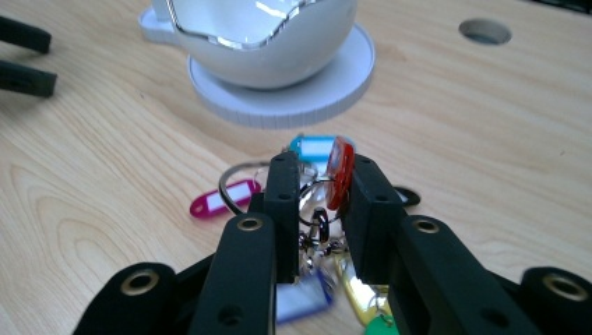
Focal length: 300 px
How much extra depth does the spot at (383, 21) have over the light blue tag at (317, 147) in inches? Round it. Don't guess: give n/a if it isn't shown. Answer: 4
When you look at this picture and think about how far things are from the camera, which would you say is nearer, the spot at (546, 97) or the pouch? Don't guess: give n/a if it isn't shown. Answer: n/a
